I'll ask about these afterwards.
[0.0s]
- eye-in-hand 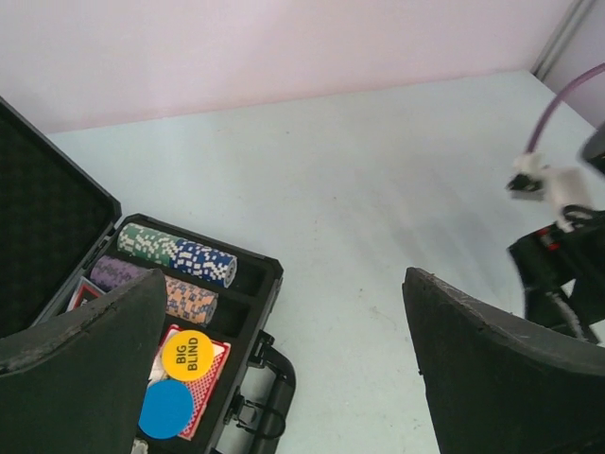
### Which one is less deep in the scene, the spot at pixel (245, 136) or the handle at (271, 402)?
the handle at (271, 402)

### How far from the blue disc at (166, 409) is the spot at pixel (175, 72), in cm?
51.6 centimetres

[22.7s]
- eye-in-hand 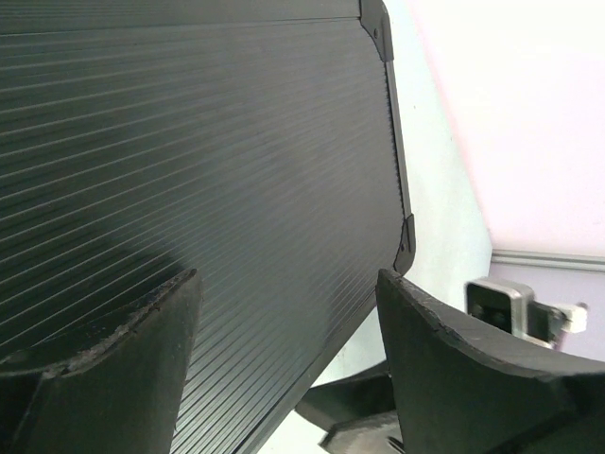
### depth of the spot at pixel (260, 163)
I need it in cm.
17.2 centimetres

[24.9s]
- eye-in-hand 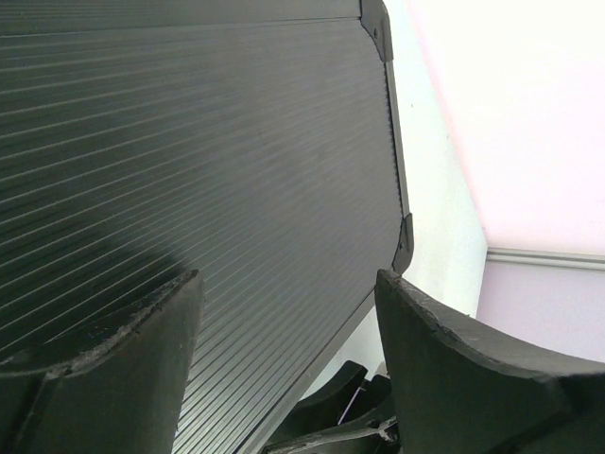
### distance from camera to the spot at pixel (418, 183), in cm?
59.7 centimetres

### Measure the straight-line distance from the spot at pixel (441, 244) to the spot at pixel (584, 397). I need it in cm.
69.3 centimetres

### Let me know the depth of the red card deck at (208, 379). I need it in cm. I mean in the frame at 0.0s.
38.6 centimetres

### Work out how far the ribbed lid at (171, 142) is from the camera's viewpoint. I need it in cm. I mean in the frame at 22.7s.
13.5 centimetres

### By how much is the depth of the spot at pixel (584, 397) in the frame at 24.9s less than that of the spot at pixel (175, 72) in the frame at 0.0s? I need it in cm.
60.6 centimetres

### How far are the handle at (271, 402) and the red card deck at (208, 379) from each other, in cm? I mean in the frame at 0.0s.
7.4 centimetres

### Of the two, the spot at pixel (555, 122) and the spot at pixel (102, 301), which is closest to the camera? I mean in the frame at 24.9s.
the spot at pixel (102, 301)

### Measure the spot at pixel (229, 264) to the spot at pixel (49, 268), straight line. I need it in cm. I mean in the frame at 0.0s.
19.8 centimetres

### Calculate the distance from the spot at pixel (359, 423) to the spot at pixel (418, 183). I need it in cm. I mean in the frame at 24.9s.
39.8 centimetres

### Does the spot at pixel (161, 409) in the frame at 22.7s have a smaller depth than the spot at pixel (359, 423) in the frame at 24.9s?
yes

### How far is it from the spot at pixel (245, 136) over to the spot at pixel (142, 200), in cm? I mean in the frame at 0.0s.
20.9 centimetres

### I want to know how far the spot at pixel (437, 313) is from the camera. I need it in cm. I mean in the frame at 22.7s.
10.0 centimetres

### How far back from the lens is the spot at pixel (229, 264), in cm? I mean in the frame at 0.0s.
45.8 centimetres

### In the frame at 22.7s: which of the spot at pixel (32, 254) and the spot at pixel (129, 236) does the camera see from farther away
the spot at pixel (129, 236)

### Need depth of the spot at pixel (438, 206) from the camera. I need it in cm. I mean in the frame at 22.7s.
66.9 centimetres

